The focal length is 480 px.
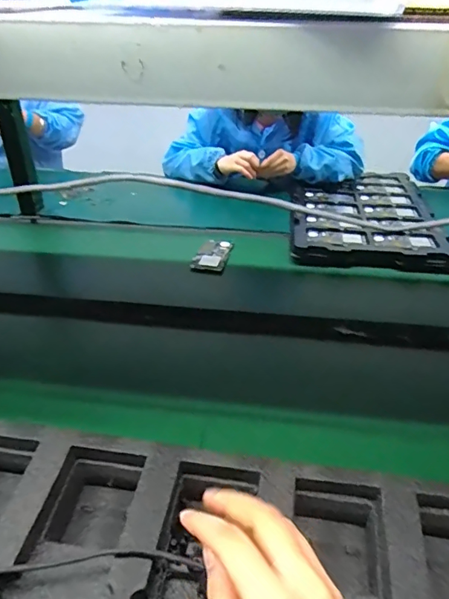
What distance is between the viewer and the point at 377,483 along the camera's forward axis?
472mm

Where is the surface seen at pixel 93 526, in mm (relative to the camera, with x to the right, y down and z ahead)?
(-135, 234, 499)

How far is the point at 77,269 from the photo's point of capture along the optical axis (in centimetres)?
97.9

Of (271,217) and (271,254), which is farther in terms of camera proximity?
(271,217)

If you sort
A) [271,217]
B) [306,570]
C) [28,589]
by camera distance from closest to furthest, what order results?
[306,570] < [28,589] < [271,217]

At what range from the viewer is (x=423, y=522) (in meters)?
0.46

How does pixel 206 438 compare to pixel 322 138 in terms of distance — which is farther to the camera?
pixel 322 138

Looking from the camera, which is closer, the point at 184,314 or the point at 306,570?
the point at 306,570

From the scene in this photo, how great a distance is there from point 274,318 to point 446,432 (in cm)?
33.5

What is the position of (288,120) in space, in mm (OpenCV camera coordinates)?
(158, -443, 1190)

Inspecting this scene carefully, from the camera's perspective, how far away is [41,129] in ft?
5.02

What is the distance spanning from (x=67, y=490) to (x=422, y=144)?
1258 millimetres

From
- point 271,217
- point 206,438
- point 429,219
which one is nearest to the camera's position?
point 206,438

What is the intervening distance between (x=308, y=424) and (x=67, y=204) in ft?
2.88

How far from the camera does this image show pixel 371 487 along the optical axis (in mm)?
465

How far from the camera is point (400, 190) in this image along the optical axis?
1265 millimetres

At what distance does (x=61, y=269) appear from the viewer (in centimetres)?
97.1

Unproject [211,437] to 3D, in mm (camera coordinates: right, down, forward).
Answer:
(-17, 173, 608)

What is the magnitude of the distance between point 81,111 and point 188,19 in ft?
4.54

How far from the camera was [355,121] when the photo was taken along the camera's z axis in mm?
1323

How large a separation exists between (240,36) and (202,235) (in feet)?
2.58

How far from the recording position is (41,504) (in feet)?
1.46

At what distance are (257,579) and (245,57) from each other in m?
0.30
